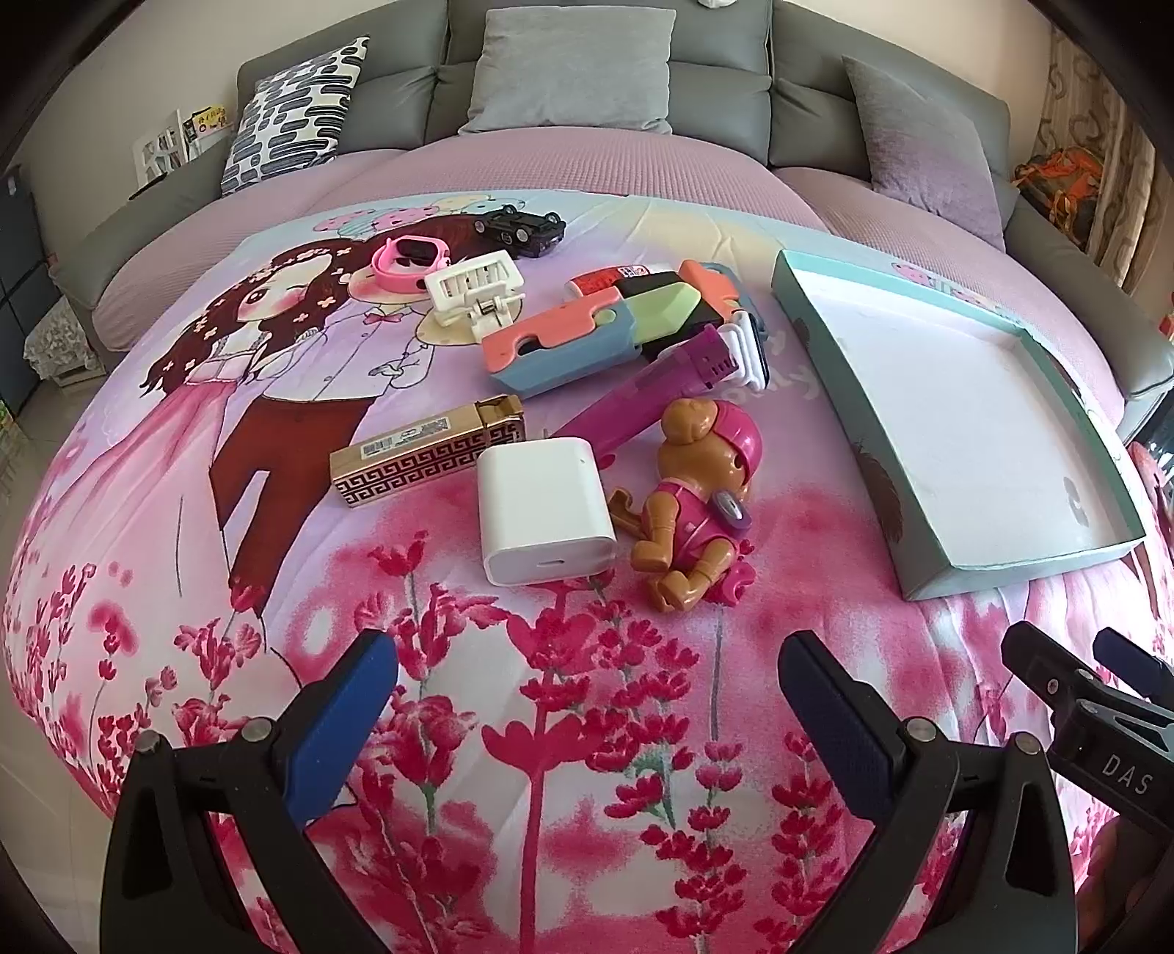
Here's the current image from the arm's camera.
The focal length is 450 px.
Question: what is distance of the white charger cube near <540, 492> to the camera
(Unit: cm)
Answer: 14.1 centimetres

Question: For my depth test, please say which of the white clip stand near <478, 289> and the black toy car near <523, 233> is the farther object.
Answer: The black toy car

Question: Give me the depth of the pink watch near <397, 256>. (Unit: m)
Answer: 0.277 metres

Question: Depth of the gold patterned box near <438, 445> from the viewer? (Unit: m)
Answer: 0.161 metres

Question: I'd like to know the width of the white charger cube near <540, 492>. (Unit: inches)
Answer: 1.5 inches

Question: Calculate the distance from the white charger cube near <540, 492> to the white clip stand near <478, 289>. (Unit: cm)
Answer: 13.2 centimetres

